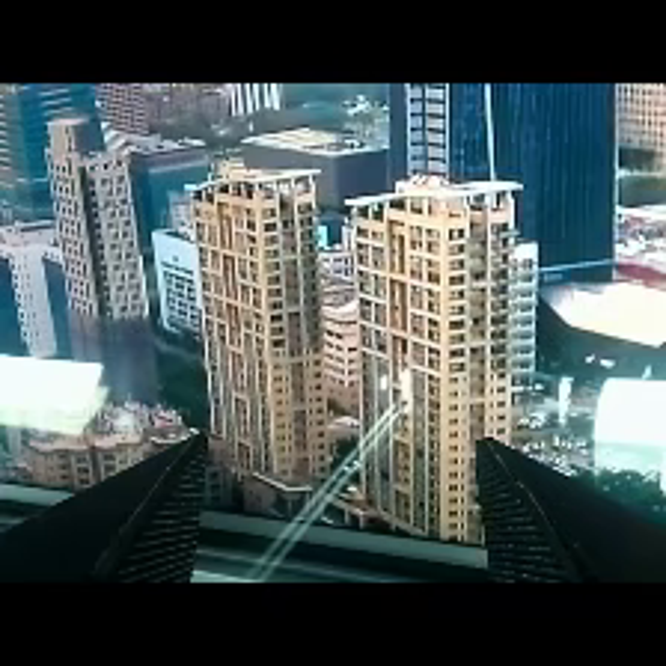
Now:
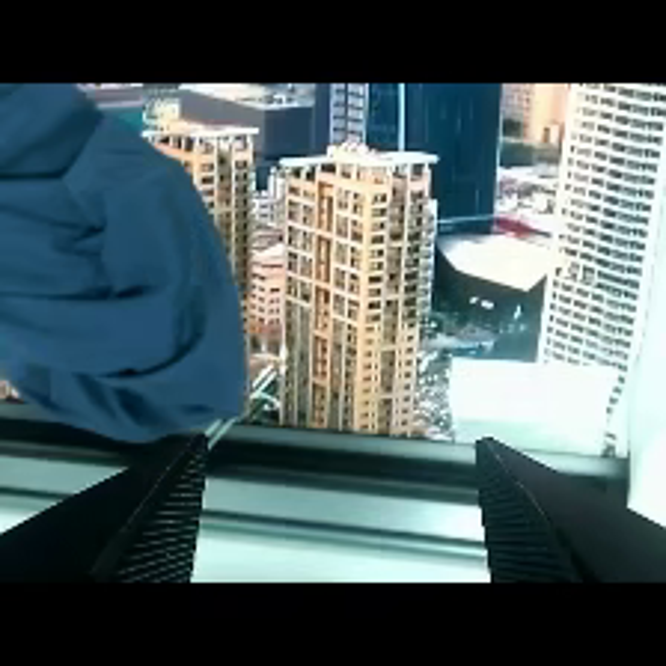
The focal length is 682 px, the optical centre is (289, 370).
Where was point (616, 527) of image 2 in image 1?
on the gripper
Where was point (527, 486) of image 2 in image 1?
on the gripper
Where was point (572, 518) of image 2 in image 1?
on the gripper
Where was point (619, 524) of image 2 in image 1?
on the gripper
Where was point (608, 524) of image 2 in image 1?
on the gripper
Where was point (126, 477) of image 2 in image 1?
on the gripper
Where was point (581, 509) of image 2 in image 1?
on the gripper
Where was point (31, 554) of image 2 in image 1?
on the gripper
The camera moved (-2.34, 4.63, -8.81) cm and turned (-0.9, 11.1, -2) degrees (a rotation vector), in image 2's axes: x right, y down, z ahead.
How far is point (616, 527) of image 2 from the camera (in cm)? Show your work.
Same point in image 1: it moves with the camera, so can't triangulate
Depth by eye ≈ 12.1 cm
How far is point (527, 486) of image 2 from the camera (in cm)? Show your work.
Same point in image 1: it moves with the camera, so can't triangulate
Depth by eye ≈ 14.8 cm
